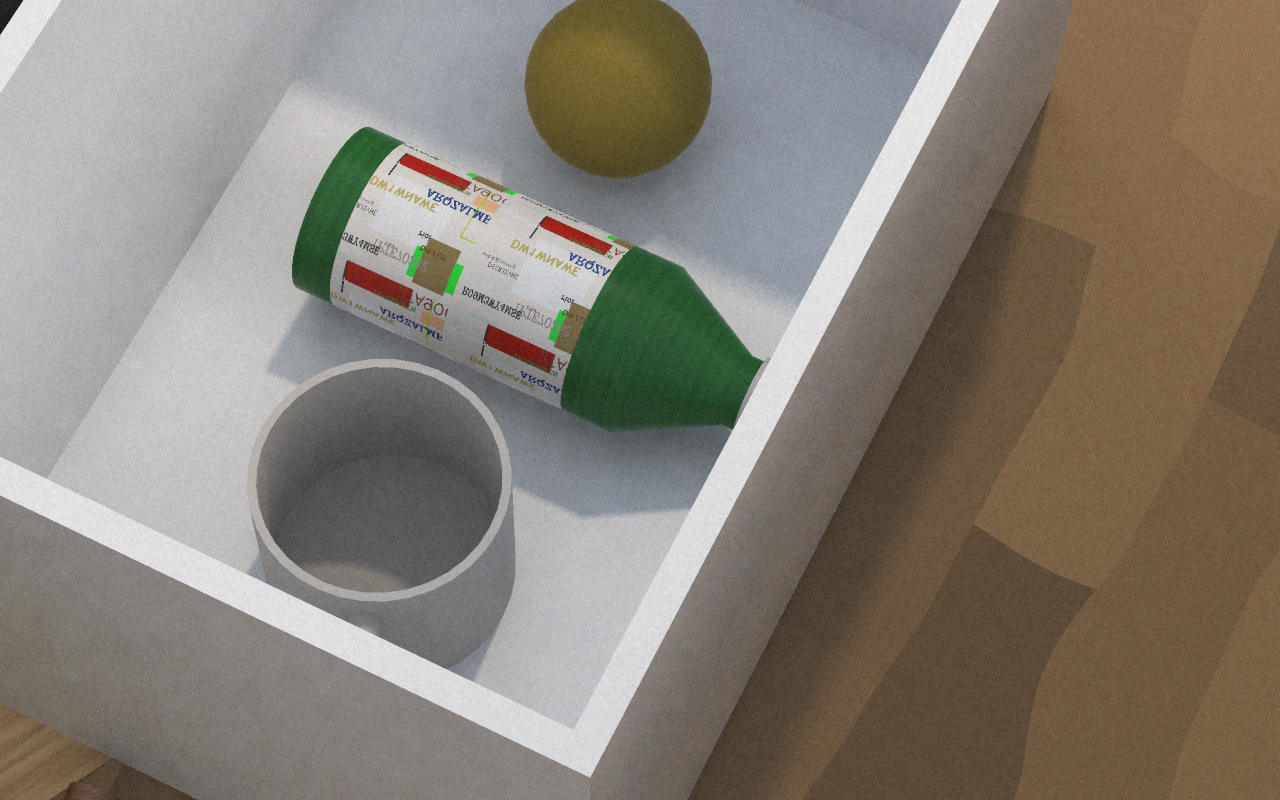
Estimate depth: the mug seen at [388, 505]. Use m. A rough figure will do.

1.2

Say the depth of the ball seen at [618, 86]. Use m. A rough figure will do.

1.2

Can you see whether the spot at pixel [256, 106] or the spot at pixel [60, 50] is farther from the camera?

spot at pixel [256, 106]

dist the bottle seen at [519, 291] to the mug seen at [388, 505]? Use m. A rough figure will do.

0.1

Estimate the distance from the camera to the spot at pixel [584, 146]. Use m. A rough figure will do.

1.2

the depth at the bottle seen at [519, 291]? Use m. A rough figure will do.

1.2

